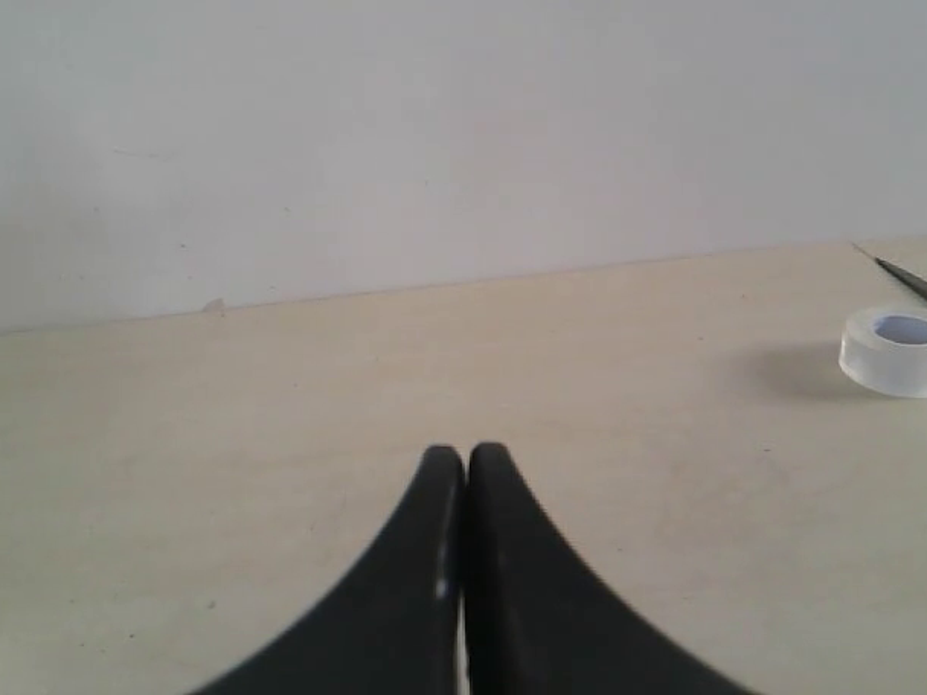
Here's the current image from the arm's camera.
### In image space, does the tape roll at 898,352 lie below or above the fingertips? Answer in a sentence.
In the 2D image, the tape roll at 898,352 is above the fingertips.

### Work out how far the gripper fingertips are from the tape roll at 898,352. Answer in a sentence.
I estimate 42.4 centimeters.

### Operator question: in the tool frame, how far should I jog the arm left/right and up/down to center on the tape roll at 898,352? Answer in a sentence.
Move 26.1 centimeters right and 11.9 centimeters down.

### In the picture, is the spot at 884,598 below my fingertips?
Yes.

